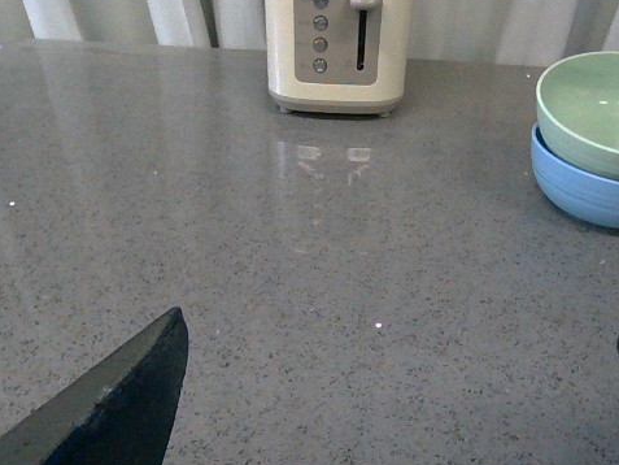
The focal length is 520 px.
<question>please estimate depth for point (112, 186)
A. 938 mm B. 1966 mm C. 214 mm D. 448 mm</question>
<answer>D. 448 mm</answer>
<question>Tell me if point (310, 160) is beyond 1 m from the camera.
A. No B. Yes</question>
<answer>A. No</answer>
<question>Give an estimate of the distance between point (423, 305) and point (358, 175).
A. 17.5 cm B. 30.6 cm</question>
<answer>A. 17.5 cm</answer>
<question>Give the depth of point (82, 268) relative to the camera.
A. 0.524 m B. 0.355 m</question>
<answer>B. 0.355 m</answer>
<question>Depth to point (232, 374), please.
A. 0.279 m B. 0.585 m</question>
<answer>A. 0.279 m</answer>
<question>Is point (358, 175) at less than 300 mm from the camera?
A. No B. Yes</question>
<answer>A. No</answer>
